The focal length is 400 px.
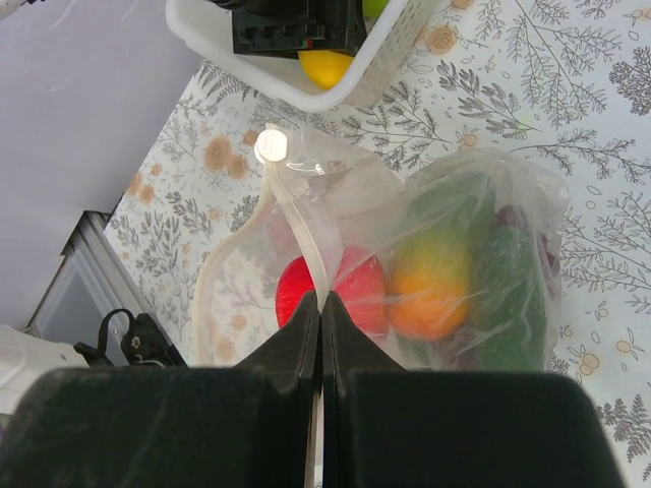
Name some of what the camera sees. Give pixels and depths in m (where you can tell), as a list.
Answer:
- orange fruit (433, 290): 0.255 m
- red fruit (351, 290)
- zipper strip (305, 239)
- green cucumber (509, 285): 0.269 m

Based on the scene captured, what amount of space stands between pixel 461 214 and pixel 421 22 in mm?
208

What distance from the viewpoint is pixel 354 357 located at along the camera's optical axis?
0.282 feet

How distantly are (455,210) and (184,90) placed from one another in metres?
0.439

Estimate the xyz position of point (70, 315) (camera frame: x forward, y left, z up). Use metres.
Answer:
(0.648, 0.418, -0.110)

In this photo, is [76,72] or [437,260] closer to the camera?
[437,260]

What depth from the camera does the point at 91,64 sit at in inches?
19.45

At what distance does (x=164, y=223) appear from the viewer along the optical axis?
54.8 cm

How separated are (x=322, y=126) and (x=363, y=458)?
42.9 cm

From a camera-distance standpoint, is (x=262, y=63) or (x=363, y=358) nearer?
(x=363, y=358)

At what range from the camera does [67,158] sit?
55.7 cm

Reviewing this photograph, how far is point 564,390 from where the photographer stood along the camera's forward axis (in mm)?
34

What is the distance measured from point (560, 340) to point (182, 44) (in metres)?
0.573

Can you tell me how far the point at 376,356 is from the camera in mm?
87

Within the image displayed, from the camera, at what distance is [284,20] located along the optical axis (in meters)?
0.301

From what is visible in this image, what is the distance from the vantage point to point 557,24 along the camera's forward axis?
32.7 centimetres

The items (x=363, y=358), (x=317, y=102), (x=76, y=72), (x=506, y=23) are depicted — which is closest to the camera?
(x=363, y=358)

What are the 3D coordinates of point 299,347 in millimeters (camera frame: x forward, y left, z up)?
(92, 6, -23)
